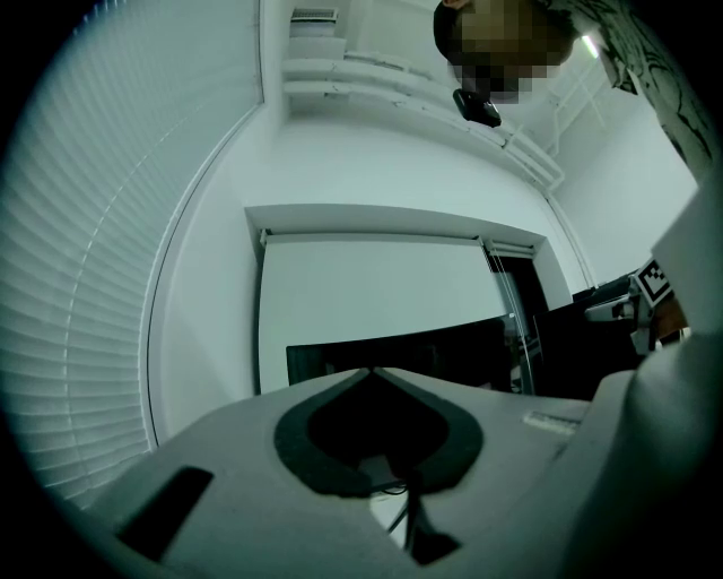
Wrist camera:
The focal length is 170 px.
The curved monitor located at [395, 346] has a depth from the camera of 33cm.
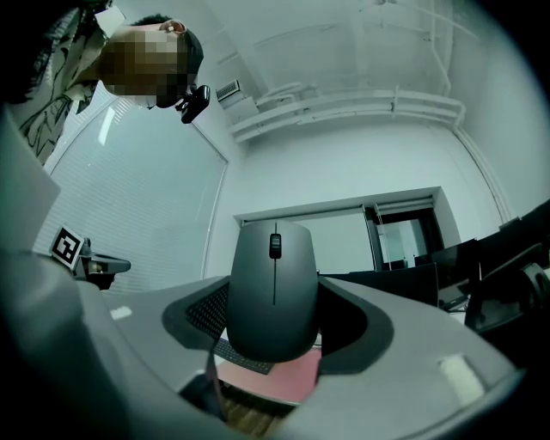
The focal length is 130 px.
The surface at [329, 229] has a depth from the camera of 112cm.
